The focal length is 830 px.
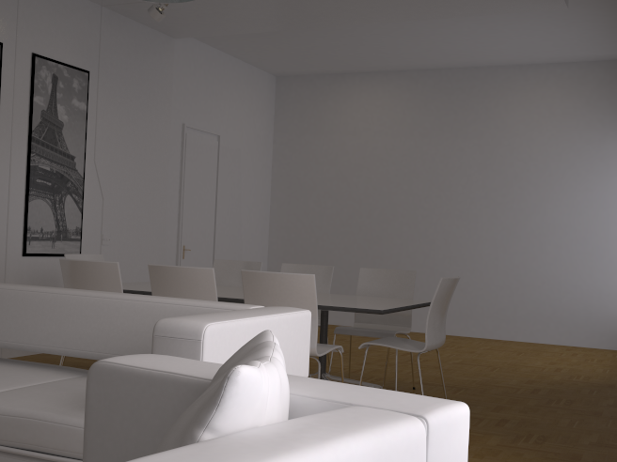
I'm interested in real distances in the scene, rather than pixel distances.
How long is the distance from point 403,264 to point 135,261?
3956 millimetres

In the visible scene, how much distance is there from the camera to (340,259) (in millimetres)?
11555

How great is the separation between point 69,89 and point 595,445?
5.39 meters

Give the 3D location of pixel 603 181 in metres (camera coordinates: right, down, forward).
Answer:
(3.57, -0.60, 10.25)

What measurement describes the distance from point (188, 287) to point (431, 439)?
3.89m

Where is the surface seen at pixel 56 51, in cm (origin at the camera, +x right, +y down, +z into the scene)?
(-228, -163, 749)

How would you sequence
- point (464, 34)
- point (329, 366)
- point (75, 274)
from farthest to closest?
point (464, 34) > point (329, 366) > point (75, 274)

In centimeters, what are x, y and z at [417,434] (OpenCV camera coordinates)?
(16, 30, 125)

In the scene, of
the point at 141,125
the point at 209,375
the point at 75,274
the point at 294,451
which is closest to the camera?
the point at 294,451

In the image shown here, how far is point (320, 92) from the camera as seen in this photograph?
1176 centimetres

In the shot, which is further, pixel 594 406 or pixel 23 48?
pixel 23 48

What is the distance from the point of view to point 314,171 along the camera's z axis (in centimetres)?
1175

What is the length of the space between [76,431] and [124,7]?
6287mm

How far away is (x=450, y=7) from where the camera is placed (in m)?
7.71

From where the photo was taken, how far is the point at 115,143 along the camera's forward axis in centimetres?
833

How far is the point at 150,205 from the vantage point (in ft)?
29.4

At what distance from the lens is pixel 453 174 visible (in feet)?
36.0

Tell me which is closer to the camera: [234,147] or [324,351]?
[324,351]

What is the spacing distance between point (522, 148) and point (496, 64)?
44.6 inches

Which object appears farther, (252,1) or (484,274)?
(484,274)

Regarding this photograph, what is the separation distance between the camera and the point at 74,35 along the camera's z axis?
771 centimetres

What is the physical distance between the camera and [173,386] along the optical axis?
158cm

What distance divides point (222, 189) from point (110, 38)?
9.78 ft
